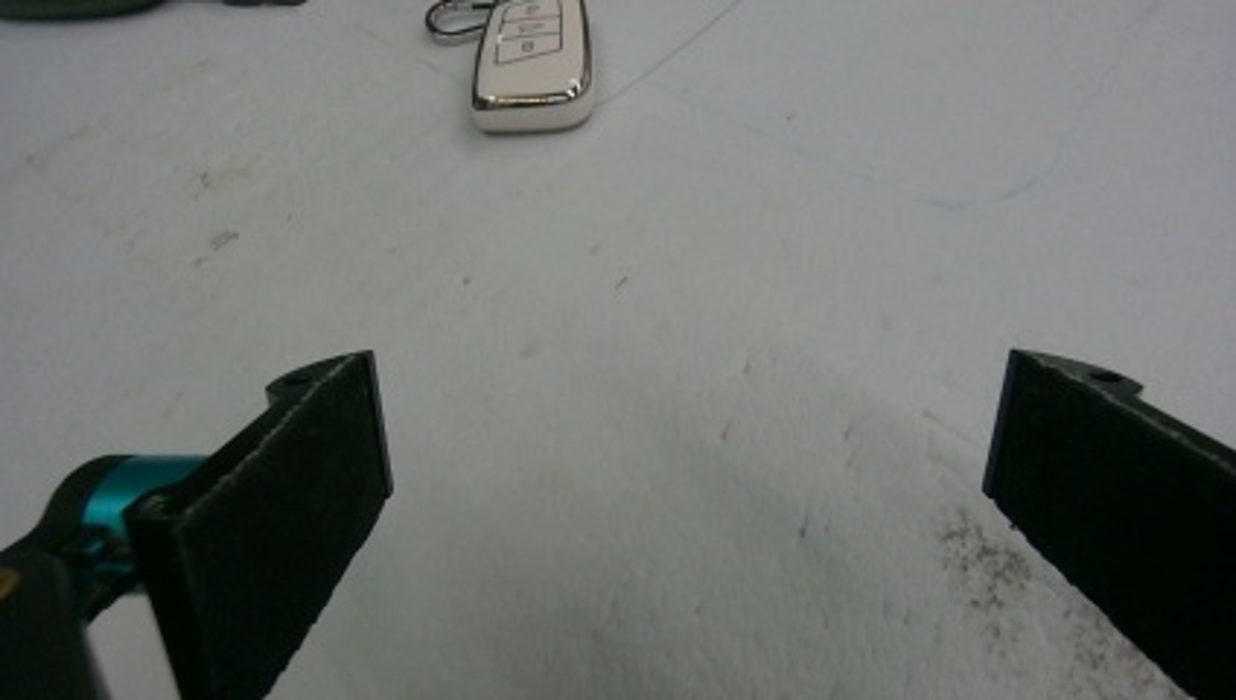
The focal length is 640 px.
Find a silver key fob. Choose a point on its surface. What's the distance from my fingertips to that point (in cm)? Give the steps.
Where the fingertips would meet: pixel (667, 386), depth ≈ 11.2 cm
Silver key fob: pixel (532, 65), depth ≈ 20.9 cm
Forward = object depth - fingertip depth = 20.9 - 11.2 = 9.7 cm
Right of the fingertips ≈ -3.7 cm
Down from the fingertips ≈ -10.0 cm
Total distance = √(forward² + right² + down²) = √(9.7² + (-3.7)² + (-10.0)²) = 14.4 cm
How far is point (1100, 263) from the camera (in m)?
0.172
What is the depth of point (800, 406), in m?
0.154
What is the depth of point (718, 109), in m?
0.217
